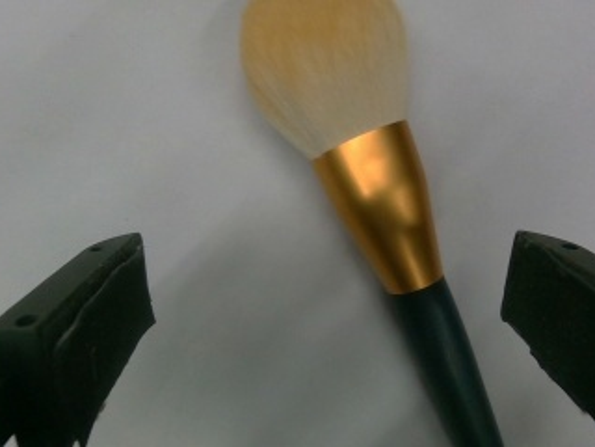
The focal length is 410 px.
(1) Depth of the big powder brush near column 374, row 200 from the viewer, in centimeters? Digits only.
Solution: 11.0
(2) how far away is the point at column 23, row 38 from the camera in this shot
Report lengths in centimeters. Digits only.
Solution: 12.6
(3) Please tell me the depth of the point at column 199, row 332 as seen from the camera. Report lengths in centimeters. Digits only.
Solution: 12.8
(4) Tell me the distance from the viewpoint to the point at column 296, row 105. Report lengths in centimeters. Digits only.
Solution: 10.6
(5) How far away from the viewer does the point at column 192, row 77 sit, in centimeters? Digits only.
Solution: 12.9
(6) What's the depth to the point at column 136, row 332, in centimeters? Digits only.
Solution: 8.5
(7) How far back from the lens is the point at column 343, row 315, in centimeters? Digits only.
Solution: 13.1
